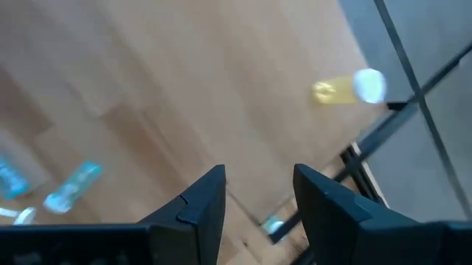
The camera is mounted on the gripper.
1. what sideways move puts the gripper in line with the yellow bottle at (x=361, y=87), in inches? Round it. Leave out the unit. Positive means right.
3
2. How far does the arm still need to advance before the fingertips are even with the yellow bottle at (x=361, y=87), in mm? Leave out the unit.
89
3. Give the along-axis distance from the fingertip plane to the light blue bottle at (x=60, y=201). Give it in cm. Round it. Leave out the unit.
14
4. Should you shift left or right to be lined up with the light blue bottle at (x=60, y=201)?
left
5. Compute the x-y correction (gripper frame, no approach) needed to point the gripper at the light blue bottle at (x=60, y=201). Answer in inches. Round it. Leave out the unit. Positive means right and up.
(-9, -5)
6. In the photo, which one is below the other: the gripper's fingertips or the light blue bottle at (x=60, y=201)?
the light blue bottle at (x=60, y=201)
